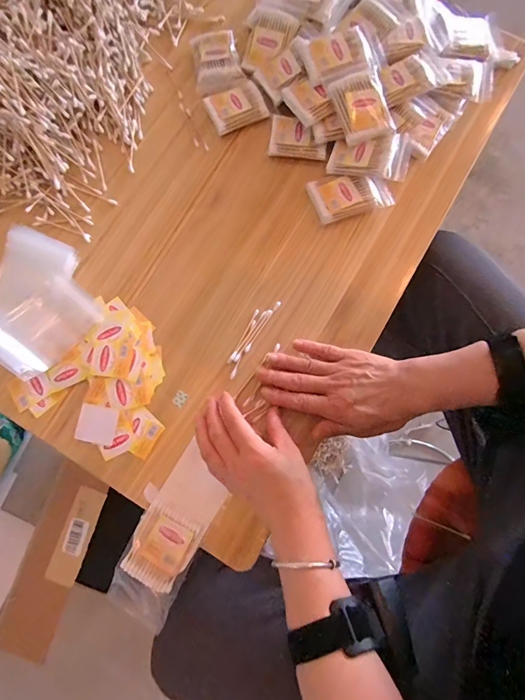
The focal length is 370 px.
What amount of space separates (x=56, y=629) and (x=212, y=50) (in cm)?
97.6

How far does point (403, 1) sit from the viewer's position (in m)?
0.51

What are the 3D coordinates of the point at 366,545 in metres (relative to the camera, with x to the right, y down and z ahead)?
(0.218, 0.409, 0.769)

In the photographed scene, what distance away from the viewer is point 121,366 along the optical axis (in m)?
0.43

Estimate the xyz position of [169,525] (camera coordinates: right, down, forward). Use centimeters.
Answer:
(-10.0, 18.8, 39.4)

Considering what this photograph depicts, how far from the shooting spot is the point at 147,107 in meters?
0.52

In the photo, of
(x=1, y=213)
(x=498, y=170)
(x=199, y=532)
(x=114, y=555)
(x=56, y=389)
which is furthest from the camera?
(x=498, y=170)

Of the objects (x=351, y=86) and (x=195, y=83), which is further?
(x=195, y=83)

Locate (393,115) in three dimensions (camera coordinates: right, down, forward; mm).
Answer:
(172, -309, 484)

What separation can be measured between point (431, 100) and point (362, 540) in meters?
0.79

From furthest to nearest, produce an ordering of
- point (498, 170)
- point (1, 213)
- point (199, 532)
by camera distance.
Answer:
1. point (498, 170)
2. point (1, 213)
3. point (199, 532)

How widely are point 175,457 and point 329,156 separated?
433 millimetres

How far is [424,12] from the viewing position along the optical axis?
520 mm

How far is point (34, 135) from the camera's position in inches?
18.08

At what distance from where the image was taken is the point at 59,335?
43.7 centimetres

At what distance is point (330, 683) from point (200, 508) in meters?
0.19

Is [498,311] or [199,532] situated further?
[498,311]

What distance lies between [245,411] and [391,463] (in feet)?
2.00

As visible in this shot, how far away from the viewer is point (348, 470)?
3.222 ft

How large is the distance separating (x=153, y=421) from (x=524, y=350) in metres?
0.39

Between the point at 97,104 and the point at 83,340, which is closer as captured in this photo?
the point at 83,340

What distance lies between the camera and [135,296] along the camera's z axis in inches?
18.16

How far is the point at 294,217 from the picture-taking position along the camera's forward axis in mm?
479
